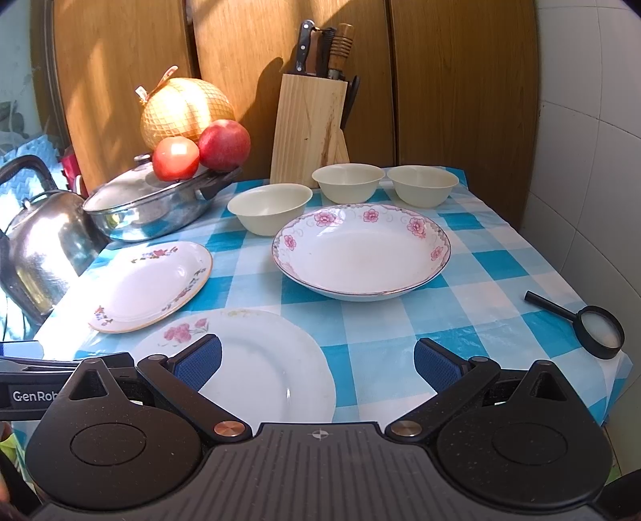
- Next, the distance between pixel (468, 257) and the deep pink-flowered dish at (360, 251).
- 12.9 cm
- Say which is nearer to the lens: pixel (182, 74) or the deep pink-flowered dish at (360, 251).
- The deep pink-flowered dish at (360, 251)
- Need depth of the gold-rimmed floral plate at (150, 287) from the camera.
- 30.6 cm
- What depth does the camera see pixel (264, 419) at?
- 17.4 cm
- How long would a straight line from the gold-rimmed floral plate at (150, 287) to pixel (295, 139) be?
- 33.4 cm
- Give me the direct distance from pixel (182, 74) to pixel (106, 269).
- 40.0 cm
